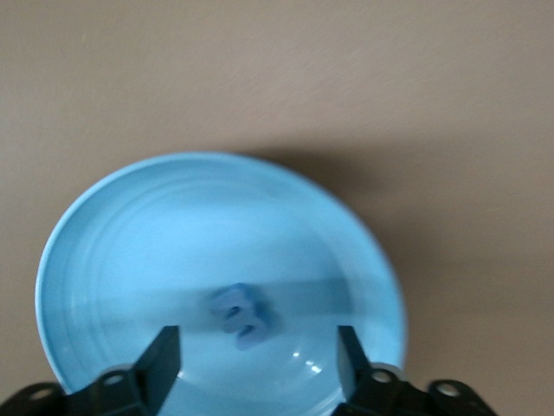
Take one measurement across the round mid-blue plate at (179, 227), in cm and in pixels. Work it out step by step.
True size ≈ 18.6 cm
Opposite edges: (36, 284), (396, 284)
Size in pixels = 396 - 36 = 360 px
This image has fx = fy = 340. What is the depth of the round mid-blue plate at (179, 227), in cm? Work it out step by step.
Depth = focal length * true size / size in pixels = 340 * 18.6 / 360 = 17.6 cm
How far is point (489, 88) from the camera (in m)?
0.161
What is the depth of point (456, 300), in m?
0.190
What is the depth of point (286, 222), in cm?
17.7
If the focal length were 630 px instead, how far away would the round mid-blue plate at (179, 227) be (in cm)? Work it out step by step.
Depth = focal length * true size / size in pixels = 630 * 18.6 / 360 = 32.5 cm
